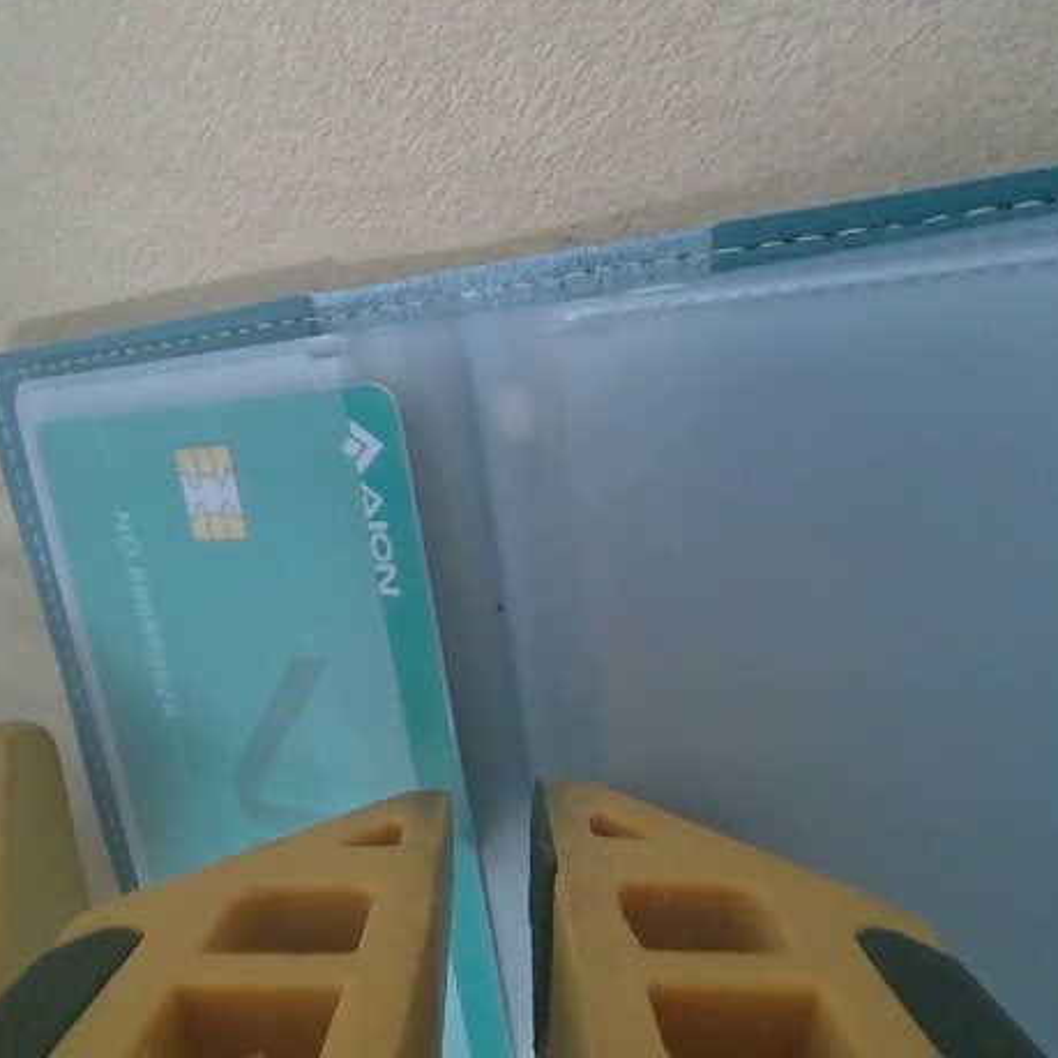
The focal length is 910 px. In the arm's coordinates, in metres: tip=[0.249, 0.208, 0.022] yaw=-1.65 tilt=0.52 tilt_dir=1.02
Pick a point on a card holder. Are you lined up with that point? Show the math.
Card holder: at (828, 533)
Where the gripper would land: (517, 806)
Offset right in the image ≈ 0.029 m
Offset up in the image ≈ 0.034 m
Image right, in the arm's axes = (cos(yaw), sin(yaw)) = (cos(-1.65), sin(-1.65)) = (-0.079, -0.997)
Image up, in the arm's axes = (-sin(yaw), cos(yaw)) = (0.997, -0.079)
Move = offset right * image right + offset up * image up = 0.029 * (-0.079, -0.997) + 0.034 * (0.997, -0.079) = (0.032, -0.032) m
Goal = tip + move = (0.249, 0.208) + (0.032, -0.032) = (0.281, 0.176) m
Distance to move = sqrt(0.032^2 + (-0.032)^2) = 0.045 m
Lined up (within 0.02 m)? 0.045 >= 0.02, so no
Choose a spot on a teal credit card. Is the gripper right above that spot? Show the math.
Teal credit card: at (238, 556)
Where the gripper would land: (517, 806)
Offset right in the image ≈ -0.036 m
Offset up in the image ≈ 0.023 m
Image right, in the arm's axes = (cos(yaw), sin(yaw)) = (cos(-1.65), sin(-1.65)) = (-0.079, -0.997)
Image up, in the arm's axes = (-sin(yaw), cos(yaw)) = (0.997, -0.079)
Move = offset right * image right + offset up * image up = -0.036 * (-0.079, -0.997) + 0.023 * (0.997, -0.079) = (0.026, 0.034) m
Goal = tip + move = (0.249, 0.208) + (0.026, 0.034) = (0.275, 0.242) m
Distance to move = sqrt(0.026^2 + 0.034^2) = 0.043 m
Lined up (within 0.02 m)? 0.043 >= 0.02, so no
